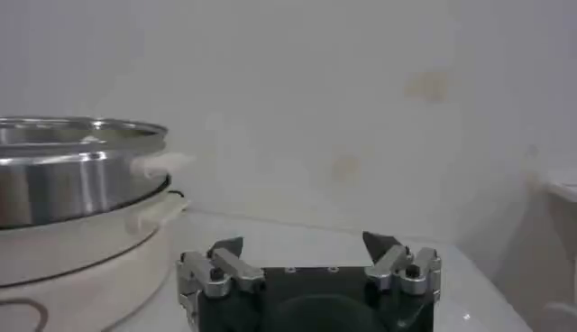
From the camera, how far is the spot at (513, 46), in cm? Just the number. 52.0
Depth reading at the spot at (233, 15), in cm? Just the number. 58.3
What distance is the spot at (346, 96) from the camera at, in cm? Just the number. 58.4
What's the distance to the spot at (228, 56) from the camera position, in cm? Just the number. 60.1
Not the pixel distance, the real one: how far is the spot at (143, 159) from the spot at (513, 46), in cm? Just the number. 63.1
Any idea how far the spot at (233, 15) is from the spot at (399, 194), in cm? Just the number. 49.7
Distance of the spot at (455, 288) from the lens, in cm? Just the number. 47.0
